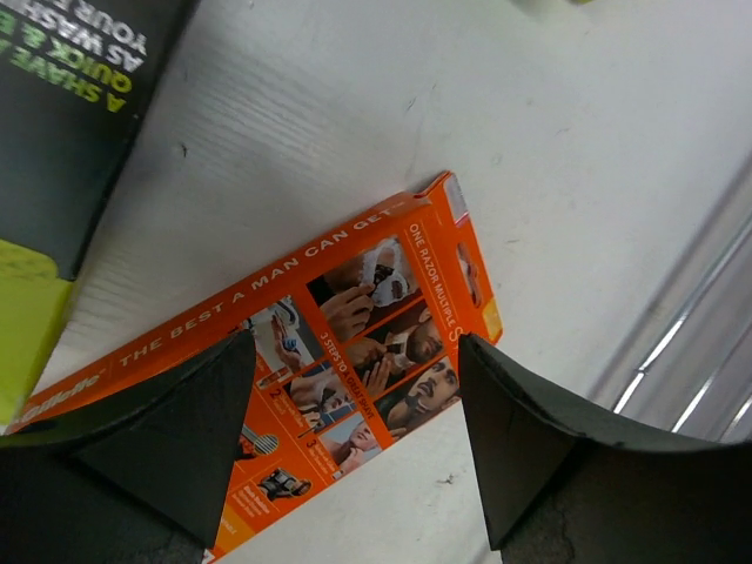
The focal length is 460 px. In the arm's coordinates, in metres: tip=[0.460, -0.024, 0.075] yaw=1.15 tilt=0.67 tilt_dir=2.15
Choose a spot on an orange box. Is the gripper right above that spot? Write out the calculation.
Orange box: pixel (358, 317)
Going straight down, the gripper lands at: (328, 306)
Error right in the image: about 0.012 m
Error up in the image: about -0.007 m
Image right, in the arm's axes = (cos(yaw), sin(yaw)) = (cos(1.15), sin(1.15)) = (0.408, 0.913)
Image up, in the arm's axes = (-sin(yaw), cos(yaw)) = (-0.913, 0.408)
Move = error right * image right + error up * image up = 0.012 * (0.408, 0.913) + (-0.007) * (-0.913, 0.408) = (0.011, 0.008) m
Goal = tip + move = (0.460, -0.024) + (0.011, 0.008) = (0.471, -0.016) m
Length of the move = sqrt(0.011^2 + 0.008^2) = 0.014 m
Lined up (within 0.02 m)? 0.014 < 0.02, so yes
